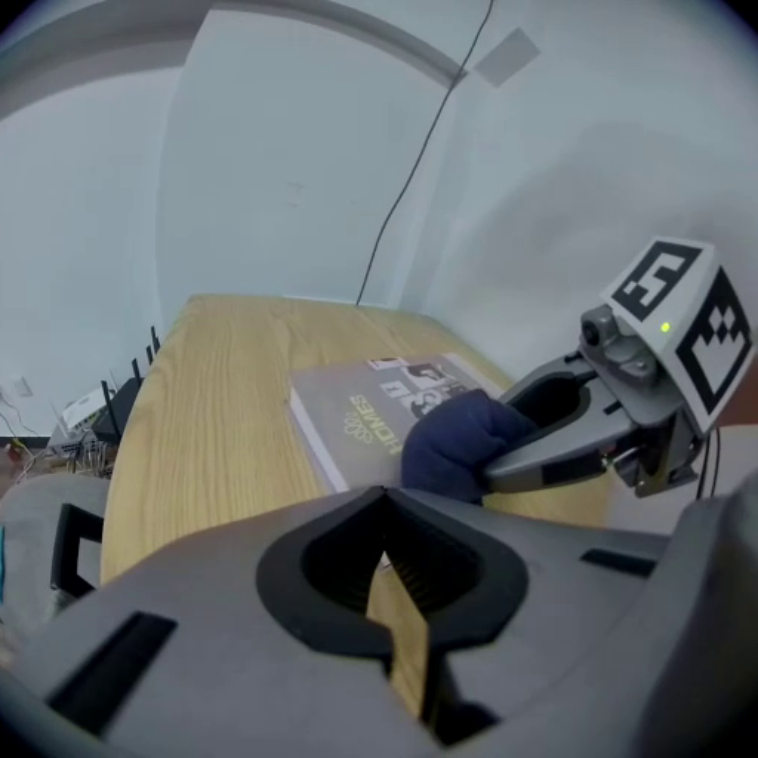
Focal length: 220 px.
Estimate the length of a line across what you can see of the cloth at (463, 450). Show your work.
Physical span ≈ 5.3 cm
Endpoints: (425, 416), (485, 469)
Apparent span = √((485 - 425)² + (469 - 416)²) = 80 px
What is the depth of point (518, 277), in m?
0.444
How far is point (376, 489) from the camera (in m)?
0.102
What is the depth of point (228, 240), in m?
0.427
